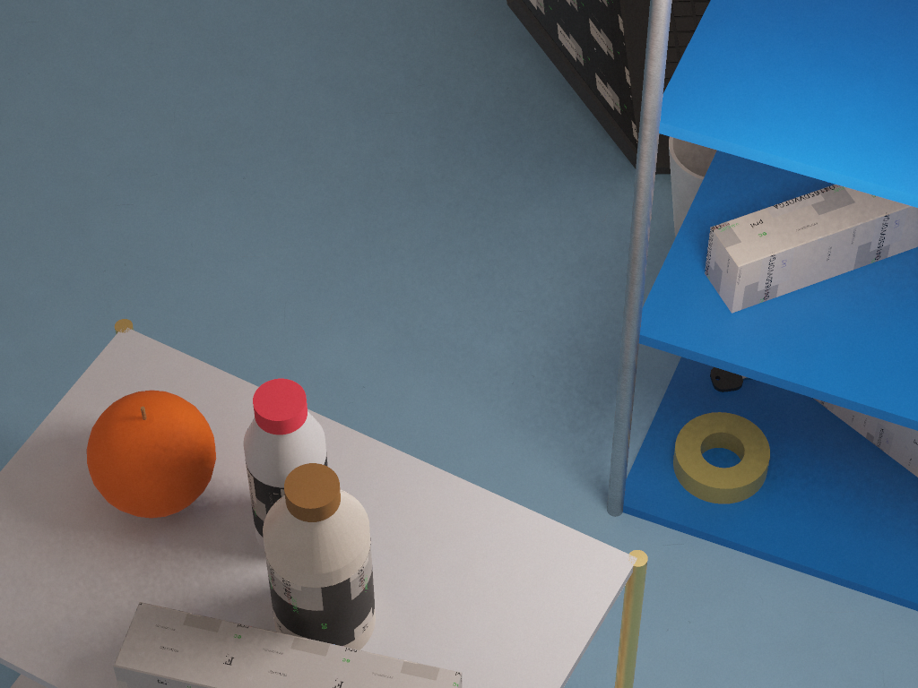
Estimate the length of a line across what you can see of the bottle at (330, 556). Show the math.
Physical size ~ 5.7 cm
Opposite edges: (266, 561), (370, 554)
Apparent size = sqrt((370 - 266)**2 + (561 - 554)**2) = 104 px
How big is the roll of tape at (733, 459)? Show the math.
Physical size ~ 6.8 cm
Opposite edges: (674, 452), (768, 464)
Apparent size = sqrt((768 - 674)**2 + (464 - 452)**2) = 95 px
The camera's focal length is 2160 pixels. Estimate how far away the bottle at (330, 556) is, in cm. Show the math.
Depth = focal length * physical size / apparent size = 2160 * 5.7 / 104 = 118.4 cm
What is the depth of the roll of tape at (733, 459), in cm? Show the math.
Depth = focal length * physical size / apparent size = 2160 * 6.8 / 95 = 154.6 cm
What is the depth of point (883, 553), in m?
1.53
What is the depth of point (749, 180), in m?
1.49
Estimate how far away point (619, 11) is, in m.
1.86
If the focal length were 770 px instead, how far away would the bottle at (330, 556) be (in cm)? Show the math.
Depth = focal length * physical size / apparent size = 770 * 5.7 / 104 = 42.2 cm
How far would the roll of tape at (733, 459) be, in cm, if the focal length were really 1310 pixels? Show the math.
Depth = focal length * physical size / apparent size = 1310 * 6.8 / 95 = 93.8 cm
